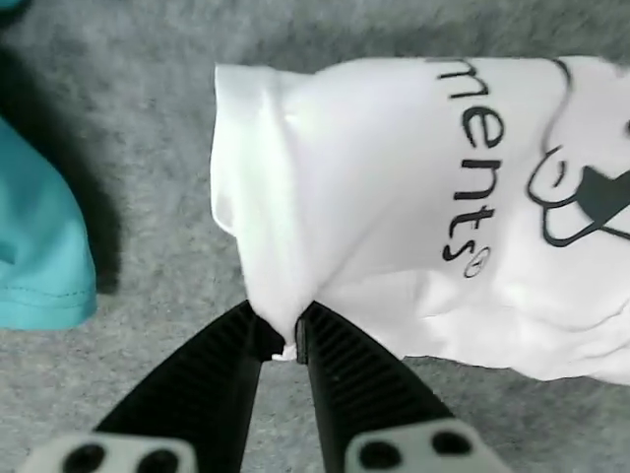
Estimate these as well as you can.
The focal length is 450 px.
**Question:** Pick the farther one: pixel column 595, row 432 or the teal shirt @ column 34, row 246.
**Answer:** pixel column 595, row 432

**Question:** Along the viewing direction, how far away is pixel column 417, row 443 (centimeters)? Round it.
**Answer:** approx. 7 cm

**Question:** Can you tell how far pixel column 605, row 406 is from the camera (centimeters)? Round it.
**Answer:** approx. 24 cm

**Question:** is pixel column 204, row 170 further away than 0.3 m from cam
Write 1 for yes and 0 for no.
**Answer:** 0

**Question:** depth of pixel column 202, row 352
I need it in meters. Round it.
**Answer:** approx. 0.10 m

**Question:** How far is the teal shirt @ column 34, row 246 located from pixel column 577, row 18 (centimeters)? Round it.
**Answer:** approx. 20 cm

